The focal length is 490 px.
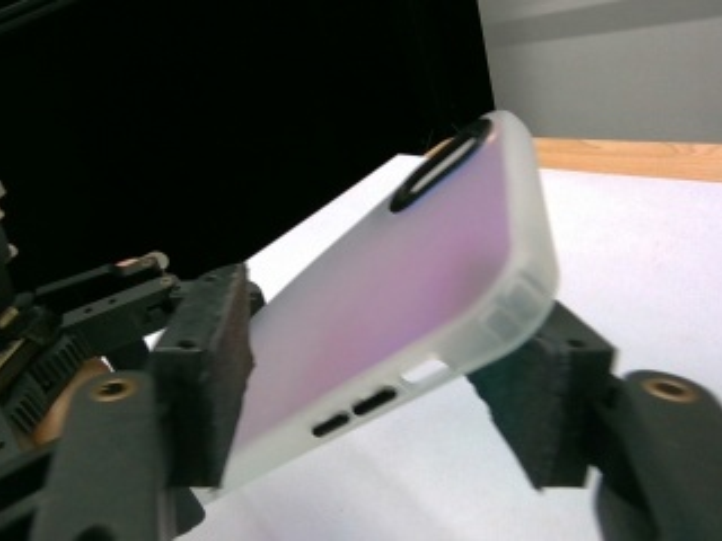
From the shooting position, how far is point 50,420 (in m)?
0.172

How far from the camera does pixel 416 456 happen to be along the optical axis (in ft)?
0.919

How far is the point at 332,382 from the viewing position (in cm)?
9.5

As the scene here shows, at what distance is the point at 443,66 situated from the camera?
4.937 feet

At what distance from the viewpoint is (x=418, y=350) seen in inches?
3.16

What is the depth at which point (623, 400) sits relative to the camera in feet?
0.231

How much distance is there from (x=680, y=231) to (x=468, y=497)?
24.5 cm

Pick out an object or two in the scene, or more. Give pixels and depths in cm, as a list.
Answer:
- frosted case (402,280): 10.0 cm

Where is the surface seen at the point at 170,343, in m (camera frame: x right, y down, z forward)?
(-0.029, 0.011, 0.073)

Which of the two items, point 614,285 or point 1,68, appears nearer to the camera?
point 614,285

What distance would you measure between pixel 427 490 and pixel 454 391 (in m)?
0.067

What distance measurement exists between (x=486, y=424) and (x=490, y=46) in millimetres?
1653

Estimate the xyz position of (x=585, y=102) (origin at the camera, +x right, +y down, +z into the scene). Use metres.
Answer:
(0.676, -0.511, 1.550)

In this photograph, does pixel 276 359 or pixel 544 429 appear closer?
pixel 544 429

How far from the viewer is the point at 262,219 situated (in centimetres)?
129.6

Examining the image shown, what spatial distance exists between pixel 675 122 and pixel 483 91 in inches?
20.21

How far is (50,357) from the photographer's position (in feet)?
0.585

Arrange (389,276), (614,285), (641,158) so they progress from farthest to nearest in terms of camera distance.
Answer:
1. (641,158)
2. (614,285)
3. (389,276)
